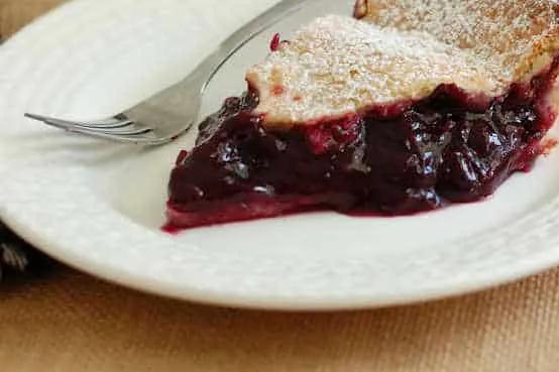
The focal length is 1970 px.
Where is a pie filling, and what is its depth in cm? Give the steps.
Location: (359, 155)
Edge pixels: (172, 186), (553, 122)
Span in pixels = sqrt((553 - 172)^2 + (186 - 122)^2) = 386 px
Physical span ≈ 9.4 cm
Depth = focal length * physical span / span in pixels = 1970 * 9.4 / 386 = 48.0 cm
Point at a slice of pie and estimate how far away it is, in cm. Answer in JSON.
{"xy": [406, 86], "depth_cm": 48.0}
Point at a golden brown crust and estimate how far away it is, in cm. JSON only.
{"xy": [495, 1], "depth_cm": 50.9}
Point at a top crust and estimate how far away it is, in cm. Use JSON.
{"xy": [444, 28], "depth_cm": 50.9}
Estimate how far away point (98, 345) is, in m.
0.46
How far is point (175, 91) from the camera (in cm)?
51.6
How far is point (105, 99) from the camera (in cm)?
51.9
